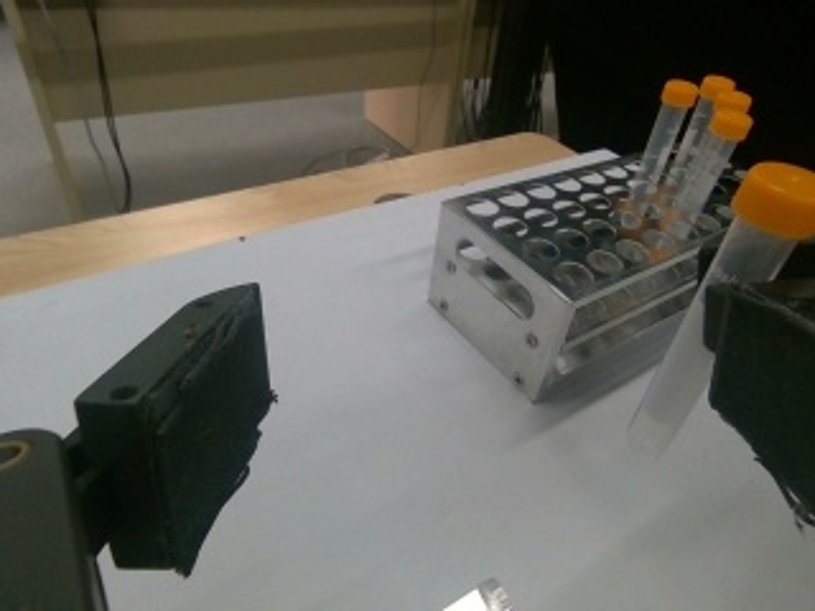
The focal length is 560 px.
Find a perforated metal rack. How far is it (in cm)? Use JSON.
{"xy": [566, 263], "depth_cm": 28.0}
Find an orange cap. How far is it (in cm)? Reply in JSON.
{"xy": [783, 199], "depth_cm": 13.4}
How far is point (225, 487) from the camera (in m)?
0.08
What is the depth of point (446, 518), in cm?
24.5
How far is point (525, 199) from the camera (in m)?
0.33
